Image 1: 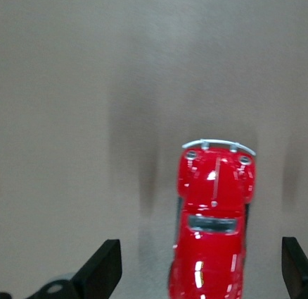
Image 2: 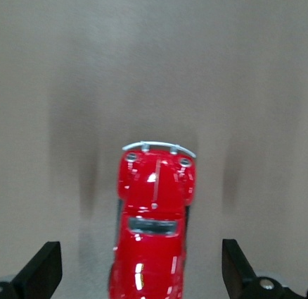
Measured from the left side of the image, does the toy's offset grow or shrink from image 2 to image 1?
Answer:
Grow.
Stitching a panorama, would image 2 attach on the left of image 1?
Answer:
No.
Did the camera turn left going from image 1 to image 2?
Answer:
No.
